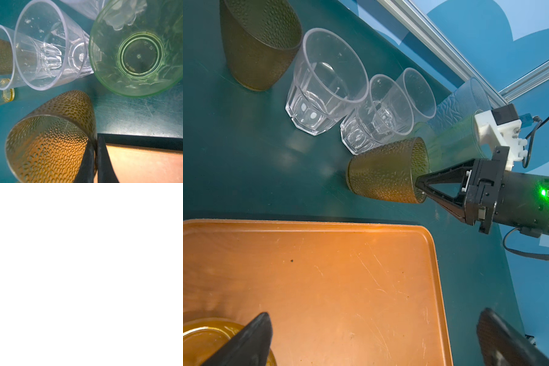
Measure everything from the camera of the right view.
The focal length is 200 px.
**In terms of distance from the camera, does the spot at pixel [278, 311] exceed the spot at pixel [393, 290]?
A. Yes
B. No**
B

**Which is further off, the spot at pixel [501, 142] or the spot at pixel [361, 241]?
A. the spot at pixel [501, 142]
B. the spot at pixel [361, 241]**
B

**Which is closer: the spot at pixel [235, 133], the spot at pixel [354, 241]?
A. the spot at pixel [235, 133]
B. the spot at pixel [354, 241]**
A

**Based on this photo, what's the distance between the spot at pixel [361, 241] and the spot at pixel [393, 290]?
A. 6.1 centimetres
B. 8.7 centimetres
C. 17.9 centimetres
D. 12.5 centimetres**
B

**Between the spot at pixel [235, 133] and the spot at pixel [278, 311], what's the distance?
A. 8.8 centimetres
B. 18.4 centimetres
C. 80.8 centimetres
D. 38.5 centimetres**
B

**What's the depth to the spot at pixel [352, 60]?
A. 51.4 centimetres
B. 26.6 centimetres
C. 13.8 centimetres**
B

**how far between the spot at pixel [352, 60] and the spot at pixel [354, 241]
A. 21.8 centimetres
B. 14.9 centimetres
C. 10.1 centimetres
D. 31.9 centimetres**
A

